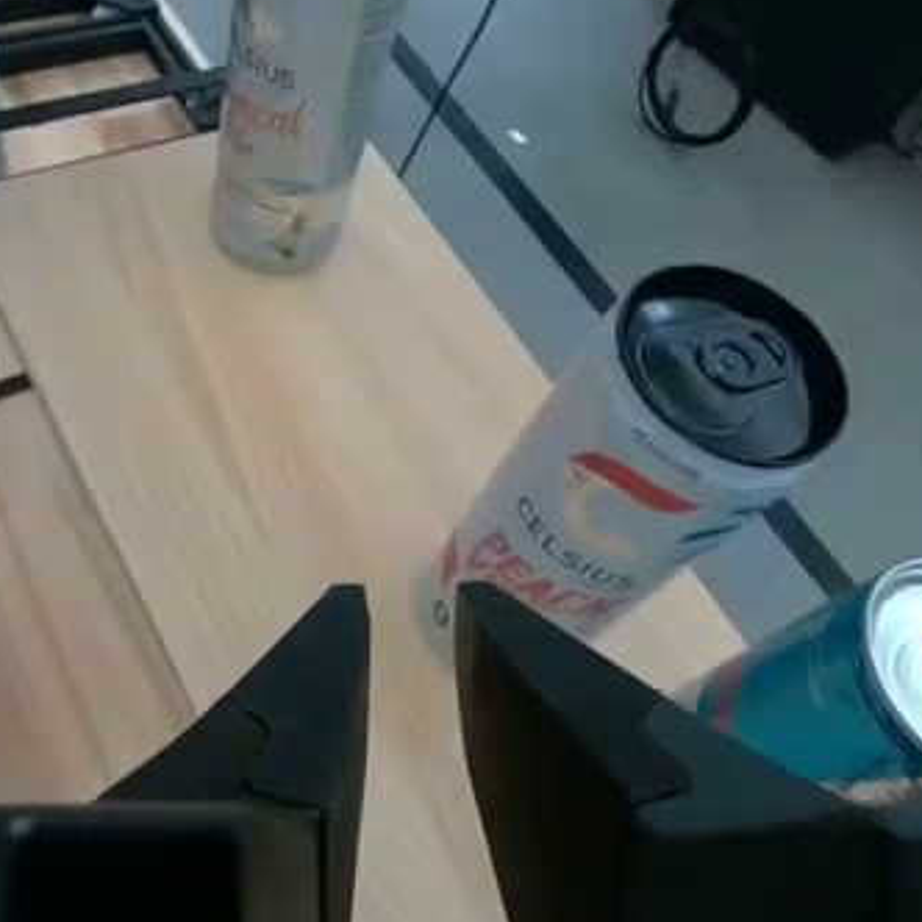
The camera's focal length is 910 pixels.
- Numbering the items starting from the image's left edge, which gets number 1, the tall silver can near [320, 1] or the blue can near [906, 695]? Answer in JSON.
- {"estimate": "the tall silver can"}
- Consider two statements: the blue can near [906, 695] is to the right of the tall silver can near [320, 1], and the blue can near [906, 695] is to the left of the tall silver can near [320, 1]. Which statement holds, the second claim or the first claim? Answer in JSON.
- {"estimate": "the first claim"}
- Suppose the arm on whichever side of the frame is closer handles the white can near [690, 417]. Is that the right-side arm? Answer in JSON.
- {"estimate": "yes"}
